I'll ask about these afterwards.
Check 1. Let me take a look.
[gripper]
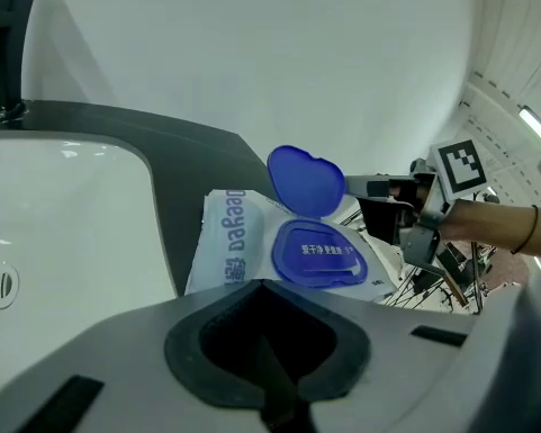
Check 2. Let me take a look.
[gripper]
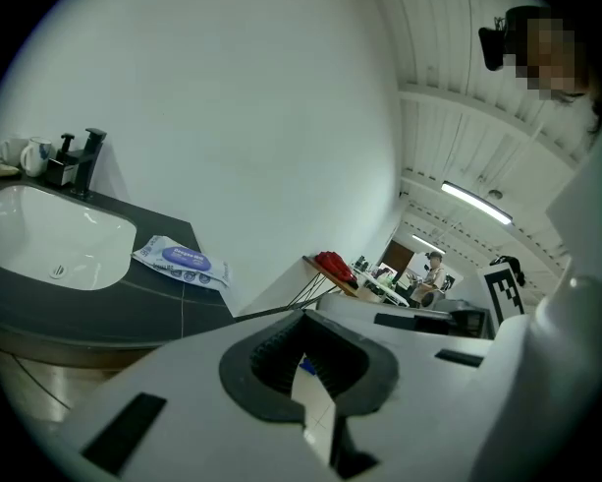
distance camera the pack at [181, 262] Approximately 26.0 cm
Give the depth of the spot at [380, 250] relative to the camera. Approximately 333.5 cm
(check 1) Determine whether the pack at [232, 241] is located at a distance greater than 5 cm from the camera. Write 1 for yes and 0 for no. 1
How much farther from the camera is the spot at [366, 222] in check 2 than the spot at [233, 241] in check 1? 195.7 cm
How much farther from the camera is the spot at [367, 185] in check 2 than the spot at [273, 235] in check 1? 139.4 cm
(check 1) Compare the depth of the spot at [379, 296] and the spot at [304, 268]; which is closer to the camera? The spot at [304, 268]
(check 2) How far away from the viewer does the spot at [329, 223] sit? Approximately 130.7 cm
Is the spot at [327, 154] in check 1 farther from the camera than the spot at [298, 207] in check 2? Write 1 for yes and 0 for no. 0
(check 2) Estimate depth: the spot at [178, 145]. Approximately 34.8 cm
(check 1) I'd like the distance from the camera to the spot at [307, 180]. Approximately 19.1 cm
